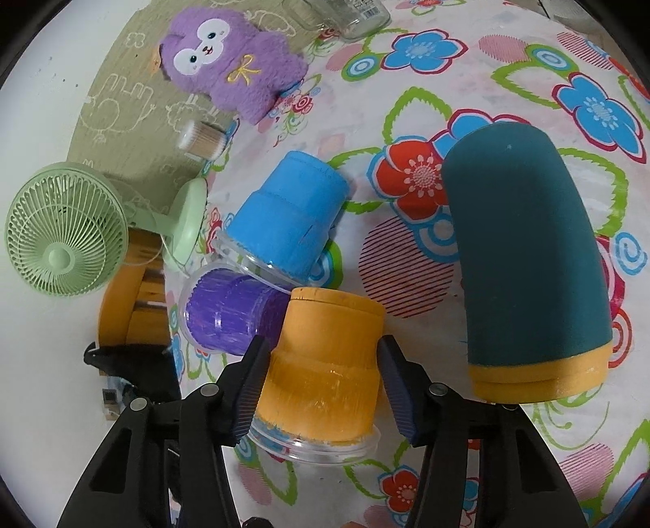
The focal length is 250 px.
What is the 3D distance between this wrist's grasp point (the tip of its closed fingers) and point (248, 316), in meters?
0.049

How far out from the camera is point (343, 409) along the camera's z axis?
0.096m

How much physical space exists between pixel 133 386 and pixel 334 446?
887mm

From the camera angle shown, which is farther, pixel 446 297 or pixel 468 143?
pixel 446 297

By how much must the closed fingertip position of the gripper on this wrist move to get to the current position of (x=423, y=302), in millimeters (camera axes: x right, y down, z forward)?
(55, -23, 3)

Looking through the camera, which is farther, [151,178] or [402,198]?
[151,178]

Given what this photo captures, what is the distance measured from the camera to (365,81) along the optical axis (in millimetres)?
184

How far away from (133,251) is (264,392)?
517 millimetres

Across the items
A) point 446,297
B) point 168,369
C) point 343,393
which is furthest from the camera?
point 168,369

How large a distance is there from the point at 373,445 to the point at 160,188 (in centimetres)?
52.7

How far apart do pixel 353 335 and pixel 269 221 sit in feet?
0.251

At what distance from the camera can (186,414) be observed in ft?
0.193

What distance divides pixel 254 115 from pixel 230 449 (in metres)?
0.424

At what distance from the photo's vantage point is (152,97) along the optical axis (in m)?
0.249

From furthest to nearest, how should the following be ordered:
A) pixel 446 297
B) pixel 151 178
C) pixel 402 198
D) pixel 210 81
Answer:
1. pixel 151 178
2. pixel 210 81
3. pixel 402 198
4. pixel 446 297

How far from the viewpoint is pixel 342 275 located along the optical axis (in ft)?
0.556

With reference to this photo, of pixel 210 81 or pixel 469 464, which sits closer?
pixel 469 464

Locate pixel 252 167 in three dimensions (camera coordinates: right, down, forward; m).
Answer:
(-0.086, -0.134, 0.276)

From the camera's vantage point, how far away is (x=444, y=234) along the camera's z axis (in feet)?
0.425

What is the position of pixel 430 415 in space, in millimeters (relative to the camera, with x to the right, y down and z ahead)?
(34, 44, 66)

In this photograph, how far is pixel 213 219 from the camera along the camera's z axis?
318 mm

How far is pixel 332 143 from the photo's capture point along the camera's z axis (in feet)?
0.643

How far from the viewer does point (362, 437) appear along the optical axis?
0.095 m

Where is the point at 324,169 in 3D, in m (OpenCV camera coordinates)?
(0.001, -0.064, 0.139)

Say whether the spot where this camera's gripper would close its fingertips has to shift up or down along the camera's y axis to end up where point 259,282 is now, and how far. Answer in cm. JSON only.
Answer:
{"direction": "up", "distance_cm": 3.3}

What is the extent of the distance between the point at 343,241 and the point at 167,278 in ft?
1.319

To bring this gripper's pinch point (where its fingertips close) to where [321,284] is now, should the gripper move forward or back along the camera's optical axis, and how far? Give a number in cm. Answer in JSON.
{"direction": "forward", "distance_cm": 5.0}
